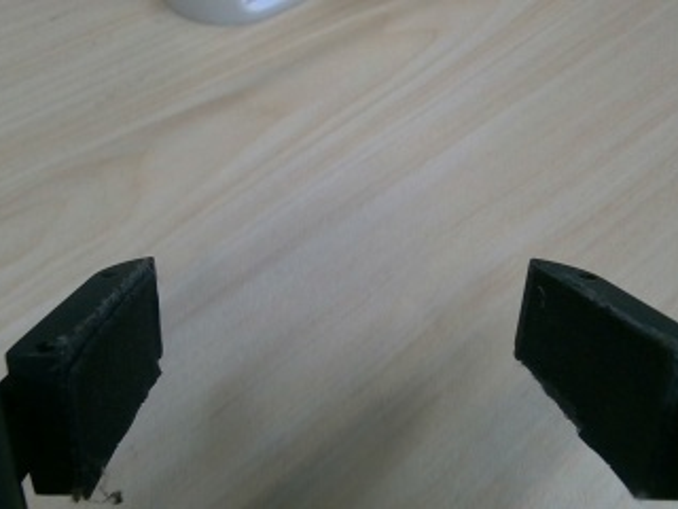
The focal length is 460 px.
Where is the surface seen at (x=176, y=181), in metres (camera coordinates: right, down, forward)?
(-0.056, -0.025, 0.155)

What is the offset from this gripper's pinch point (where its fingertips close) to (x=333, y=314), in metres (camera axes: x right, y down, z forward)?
(-0.001, 0.010, 0.023)

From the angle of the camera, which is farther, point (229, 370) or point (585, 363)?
point (229, 370)

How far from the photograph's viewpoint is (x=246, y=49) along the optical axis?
0.19m

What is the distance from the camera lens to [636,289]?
5.87 inches

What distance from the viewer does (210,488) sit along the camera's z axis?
0.372 feet

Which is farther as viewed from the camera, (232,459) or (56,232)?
(56,232)

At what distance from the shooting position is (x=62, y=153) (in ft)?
0.52

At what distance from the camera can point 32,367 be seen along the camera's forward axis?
0.06 meters

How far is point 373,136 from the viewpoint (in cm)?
17.0

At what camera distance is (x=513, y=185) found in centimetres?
16.4

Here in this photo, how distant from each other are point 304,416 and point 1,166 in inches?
5.38

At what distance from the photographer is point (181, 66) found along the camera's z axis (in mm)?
181

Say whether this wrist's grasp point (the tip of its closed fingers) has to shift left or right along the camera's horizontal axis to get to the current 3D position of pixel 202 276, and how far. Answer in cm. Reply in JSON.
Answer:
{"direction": "left", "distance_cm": 4.2}

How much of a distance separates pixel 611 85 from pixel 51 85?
0.727 ft

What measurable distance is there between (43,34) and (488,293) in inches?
8.10

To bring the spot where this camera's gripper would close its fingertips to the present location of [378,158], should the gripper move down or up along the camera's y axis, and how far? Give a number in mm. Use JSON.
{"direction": "up", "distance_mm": 42}

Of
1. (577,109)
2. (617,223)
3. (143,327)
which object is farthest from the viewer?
(577,109)

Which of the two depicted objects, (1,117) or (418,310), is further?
(1,117)

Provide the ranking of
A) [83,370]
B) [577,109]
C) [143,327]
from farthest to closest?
[577,109], [143,327], [83,370]

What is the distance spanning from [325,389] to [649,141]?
150 millimetres

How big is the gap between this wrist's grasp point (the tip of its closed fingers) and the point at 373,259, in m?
0.04

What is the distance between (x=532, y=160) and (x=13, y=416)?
0.17 metres

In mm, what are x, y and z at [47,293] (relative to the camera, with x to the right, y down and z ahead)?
(-89, 12, 132)

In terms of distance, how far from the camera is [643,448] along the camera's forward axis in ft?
0.24

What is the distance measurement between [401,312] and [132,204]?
0.311 ft

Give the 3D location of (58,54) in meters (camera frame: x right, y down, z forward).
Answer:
(-0.117, -0.083, 0.180)
